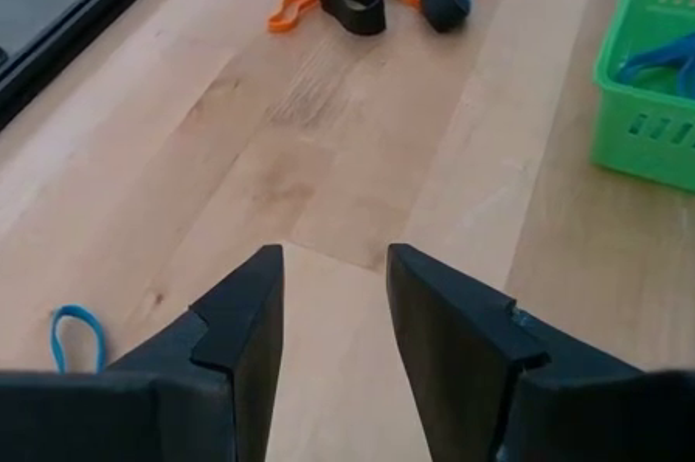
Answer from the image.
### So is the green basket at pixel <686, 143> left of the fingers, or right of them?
right

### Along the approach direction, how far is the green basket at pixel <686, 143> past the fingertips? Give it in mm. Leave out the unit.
86

